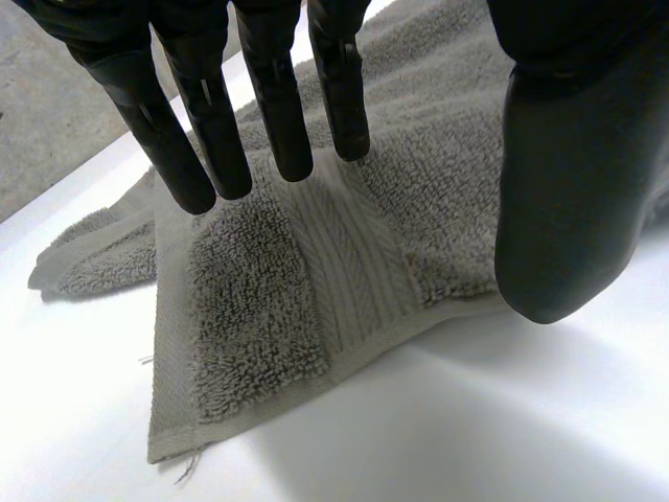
- what depth is the towel at [261, 313] at
I need it in cm.
= 16.0
- How far into the scene is pixel [236, 453], counting from the camera (cm)?
= 13.6
- Would you say pixel [42, 475] sits under 13 centimetres away from the camera?
= No
- please estimate depth for pixel [35, 225]
I need it in cm.
= 45.7
- Please tell me the depth of pixel [374, 475] as seen from the camera. I need it in cm.
= 11.6
